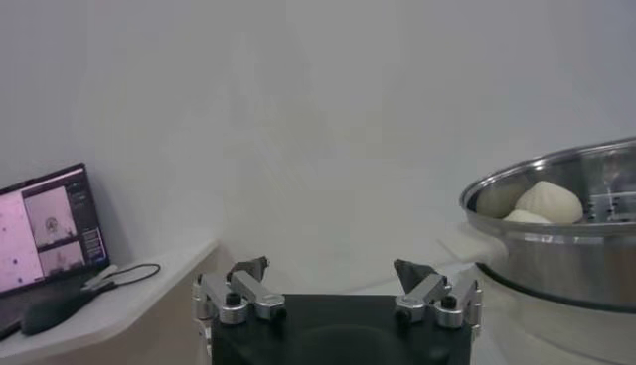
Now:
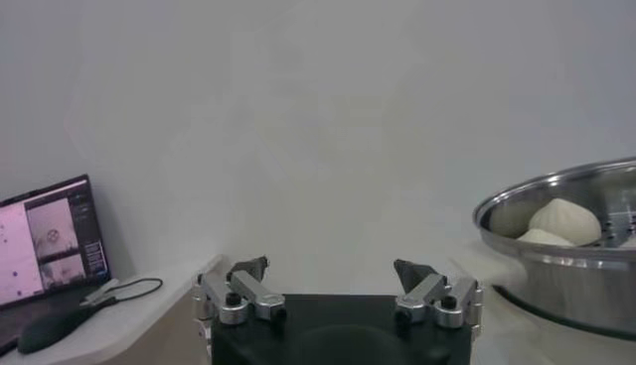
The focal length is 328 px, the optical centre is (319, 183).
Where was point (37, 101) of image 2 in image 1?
[30, 90]
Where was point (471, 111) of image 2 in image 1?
[462, 97]
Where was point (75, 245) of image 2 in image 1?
[73, 232]
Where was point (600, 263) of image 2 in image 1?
[577, 238]
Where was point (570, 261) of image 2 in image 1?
[550, 238]
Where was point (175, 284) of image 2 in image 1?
[173, 268]
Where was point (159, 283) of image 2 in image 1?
[157, 268]
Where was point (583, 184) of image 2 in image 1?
[567, 168]
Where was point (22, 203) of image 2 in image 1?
[19, 192]
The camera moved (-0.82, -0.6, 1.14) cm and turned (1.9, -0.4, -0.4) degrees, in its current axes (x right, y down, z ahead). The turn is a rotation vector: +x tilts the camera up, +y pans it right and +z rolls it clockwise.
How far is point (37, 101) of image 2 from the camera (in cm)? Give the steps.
In image 1: (30, 90)
Lens distortion: small
Corrected for the turn = (30, 90) rotated by (-1.9, 0.4, 0.4) degrees = (37, 100)
Disparity in y = 100 - 101 = -1 px, too small to triangulate
Depth by eye ≈ 77.9 cm
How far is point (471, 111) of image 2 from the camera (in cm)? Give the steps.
In image 1: (462, 97)
Lens distortion: small
Corrected for the turn = (462, 97) rotated by (-1.9, 0.4, 0.4) degrees = (464, 109)
Disparity in x = 464 - 471 = -7 px, too small to triangulate
Depth by eye ≈ 65.9 cm
